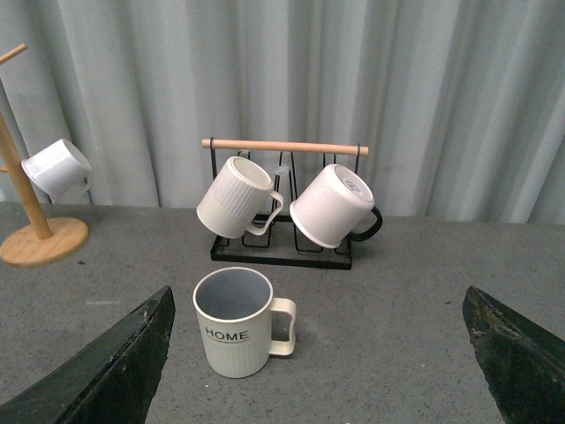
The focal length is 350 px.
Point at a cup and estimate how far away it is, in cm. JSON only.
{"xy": [234, 300], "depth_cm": 42.9}
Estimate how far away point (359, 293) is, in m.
0.508
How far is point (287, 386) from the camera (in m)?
0.383
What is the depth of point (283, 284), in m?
0.522
